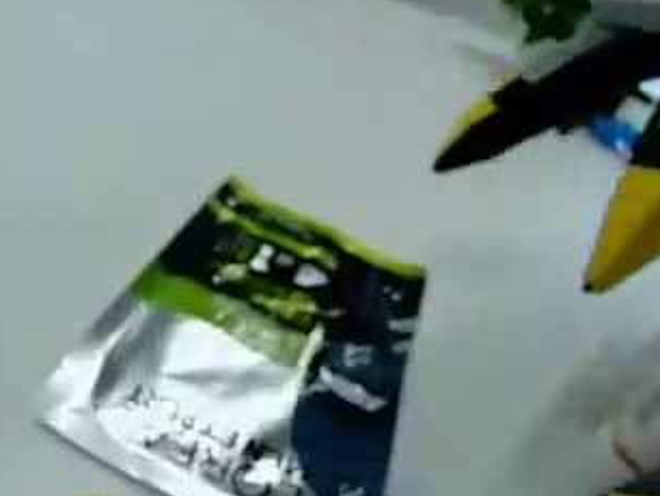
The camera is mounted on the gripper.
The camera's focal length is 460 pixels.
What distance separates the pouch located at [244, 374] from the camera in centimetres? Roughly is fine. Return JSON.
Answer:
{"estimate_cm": 16}
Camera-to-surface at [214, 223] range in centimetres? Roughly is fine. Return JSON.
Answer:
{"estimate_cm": 21}
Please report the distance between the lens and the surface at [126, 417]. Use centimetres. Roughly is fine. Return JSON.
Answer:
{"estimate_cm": 13}
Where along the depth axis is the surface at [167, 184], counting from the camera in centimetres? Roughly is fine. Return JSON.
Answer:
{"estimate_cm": 23}
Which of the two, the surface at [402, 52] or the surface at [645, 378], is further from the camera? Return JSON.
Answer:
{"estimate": "surface at [402, 52]"}
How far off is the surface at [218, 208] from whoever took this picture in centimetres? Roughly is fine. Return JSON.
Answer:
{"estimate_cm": 22}
